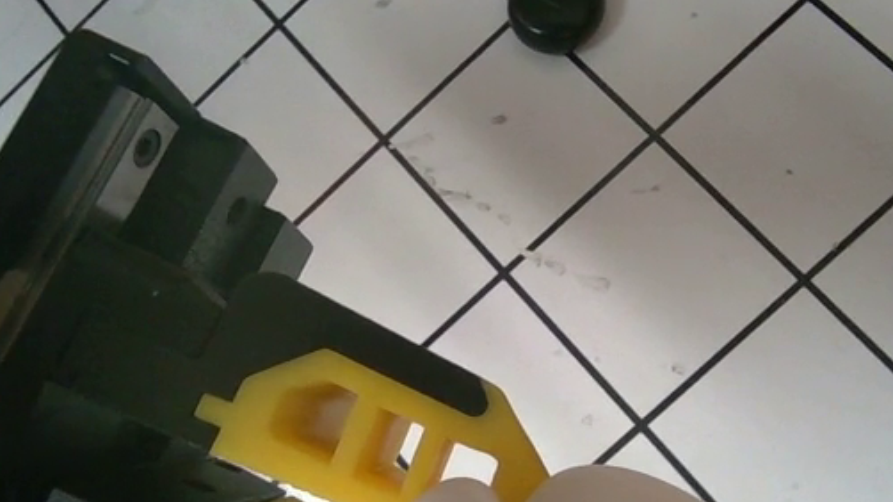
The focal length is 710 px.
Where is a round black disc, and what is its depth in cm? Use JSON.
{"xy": [555, 6], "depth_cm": 34.5}
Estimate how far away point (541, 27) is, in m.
0.346
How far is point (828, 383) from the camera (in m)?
0.314
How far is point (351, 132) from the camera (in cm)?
37.8
